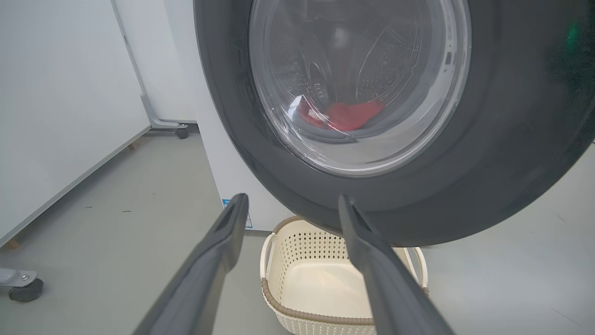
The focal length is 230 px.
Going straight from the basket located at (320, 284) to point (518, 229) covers fifty-five centimetres.
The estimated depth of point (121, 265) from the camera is fifty-five centimetres.
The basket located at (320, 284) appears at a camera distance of forty-nine centimetres.
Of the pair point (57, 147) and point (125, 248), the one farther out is point (57, 147).
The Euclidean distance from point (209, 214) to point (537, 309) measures eighty centimetres.
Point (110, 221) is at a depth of sixty-seven centimetres.
